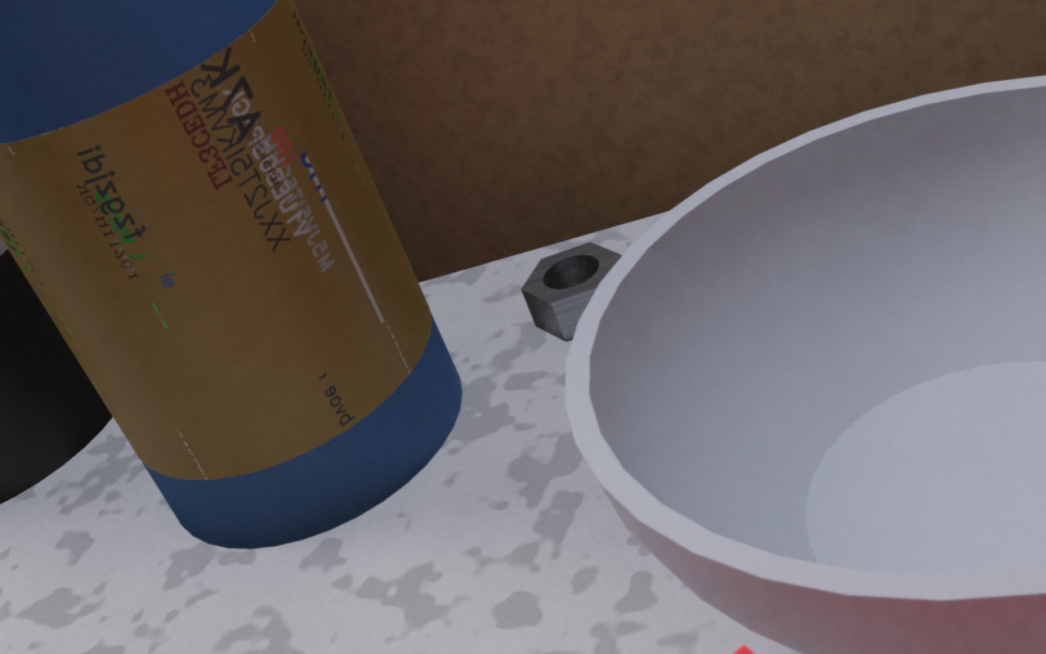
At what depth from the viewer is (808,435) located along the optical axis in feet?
0.616

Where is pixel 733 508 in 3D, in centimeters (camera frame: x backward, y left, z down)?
(-17.4, -2.7, 2.3)

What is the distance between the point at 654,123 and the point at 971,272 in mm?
77

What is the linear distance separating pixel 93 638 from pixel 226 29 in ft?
0.318

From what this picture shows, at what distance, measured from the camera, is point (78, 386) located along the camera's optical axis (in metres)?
0.262

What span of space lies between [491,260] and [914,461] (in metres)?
0.111

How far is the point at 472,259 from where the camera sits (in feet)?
0.885

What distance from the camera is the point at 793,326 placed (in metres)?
0.195

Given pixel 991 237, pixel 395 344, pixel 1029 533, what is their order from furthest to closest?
pixel 395 344, pixel 991 237, pixel 1029 533

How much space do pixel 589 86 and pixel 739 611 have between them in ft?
0.438

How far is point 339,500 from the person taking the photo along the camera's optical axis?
0.214 meters

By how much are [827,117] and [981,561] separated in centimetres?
11.1

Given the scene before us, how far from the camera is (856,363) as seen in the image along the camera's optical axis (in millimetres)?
194

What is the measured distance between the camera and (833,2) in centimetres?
24.0

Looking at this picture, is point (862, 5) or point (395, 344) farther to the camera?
point (862, 5)

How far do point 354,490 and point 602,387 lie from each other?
0.062 m

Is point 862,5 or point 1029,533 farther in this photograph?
point 862,5

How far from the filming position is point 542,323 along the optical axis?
9.49 inches

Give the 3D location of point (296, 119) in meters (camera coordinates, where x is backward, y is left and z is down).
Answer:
(-0.194, 0.032, -0.029)

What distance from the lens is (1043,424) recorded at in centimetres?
17.7

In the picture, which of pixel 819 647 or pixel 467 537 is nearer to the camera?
pixel 819 647

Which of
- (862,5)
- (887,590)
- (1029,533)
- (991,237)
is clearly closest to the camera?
(887,590)

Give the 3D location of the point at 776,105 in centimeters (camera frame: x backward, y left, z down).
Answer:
(-25.1, -4.6, -4.0)
